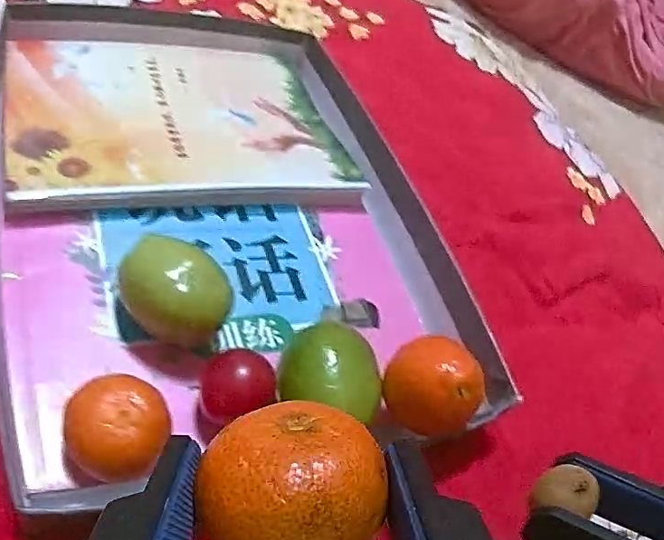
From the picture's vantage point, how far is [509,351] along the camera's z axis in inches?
12.58

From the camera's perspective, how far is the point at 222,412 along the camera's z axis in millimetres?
201

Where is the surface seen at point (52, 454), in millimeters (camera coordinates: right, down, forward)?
(-103, 67, 178)

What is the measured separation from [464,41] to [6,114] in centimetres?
46.1

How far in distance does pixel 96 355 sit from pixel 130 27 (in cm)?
23.5

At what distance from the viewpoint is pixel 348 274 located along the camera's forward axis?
30.2 cm

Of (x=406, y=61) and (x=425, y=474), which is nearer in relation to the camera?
(x=425, y=474)

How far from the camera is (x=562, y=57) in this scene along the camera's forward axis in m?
0.742

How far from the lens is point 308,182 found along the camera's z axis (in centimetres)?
31.1

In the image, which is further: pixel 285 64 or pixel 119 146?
pixel 285 64

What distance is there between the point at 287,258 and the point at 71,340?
0.119m

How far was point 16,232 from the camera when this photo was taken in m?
0.225

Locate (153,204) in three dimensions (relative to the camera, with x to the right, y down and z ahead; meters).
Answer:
(-0.088, -0.033, 0.267)

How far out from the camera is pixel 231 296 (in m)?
0.222

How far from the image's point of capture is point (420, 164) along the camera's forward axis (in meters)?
0.388

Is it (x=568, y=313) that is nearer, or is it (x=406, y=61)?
(x=568, y=313)

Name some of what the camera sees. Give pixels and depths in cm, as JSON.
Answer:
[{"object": "red tomato", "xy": [239, 383], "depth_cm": 20.3}]

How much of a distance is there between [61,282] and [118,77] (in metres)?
0.149
